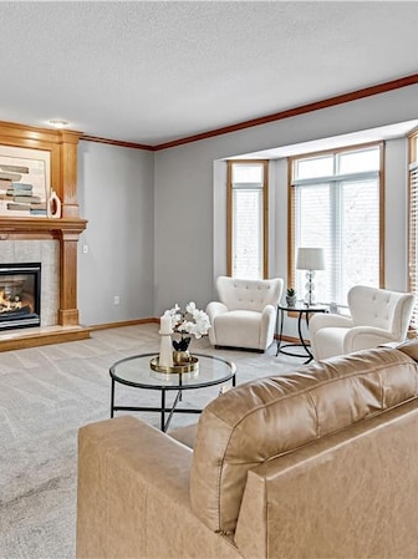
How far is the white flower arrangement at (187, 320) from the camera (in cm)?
329.5
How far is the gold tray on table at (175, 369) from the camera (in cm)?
319.7
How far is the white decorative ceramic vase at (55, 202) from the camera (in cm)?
638.7
